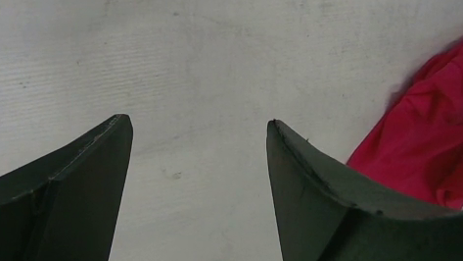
Query: For the fabric at 429,147, what's the left/right correction for the gripper? Use centimeters. Answer in a sentence.
Result: The left-right offset of the fabric at 429,147 with respect to the end effector is 22.4 centimeters right.
